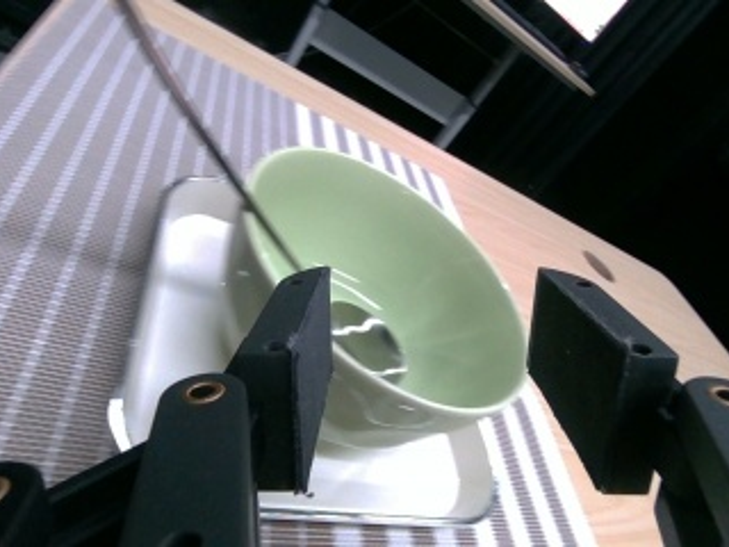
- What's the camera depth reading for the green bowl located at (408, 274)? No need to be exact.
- 24 cm.
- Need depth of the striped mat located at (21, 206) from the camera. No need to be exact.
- 19 cm.
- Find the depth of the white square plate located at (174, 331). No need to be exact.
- 19 cm.
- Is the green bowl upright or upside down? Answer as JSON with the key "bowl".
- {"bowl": "upright"}
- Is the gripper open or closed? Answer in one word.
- Open
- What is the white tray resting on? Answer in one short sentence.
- The white tray is resting on a striped mat.
